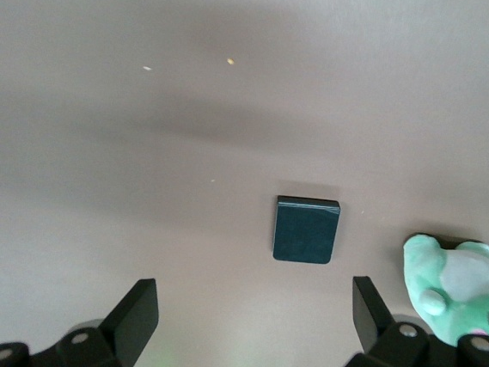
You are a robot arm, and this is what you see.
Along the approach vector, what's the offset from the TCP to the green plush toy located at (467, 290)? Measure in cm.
13.1 cm in the pointing direction.
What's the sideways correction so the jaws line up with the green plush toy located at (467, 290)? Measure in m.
Around 0.188 m right.
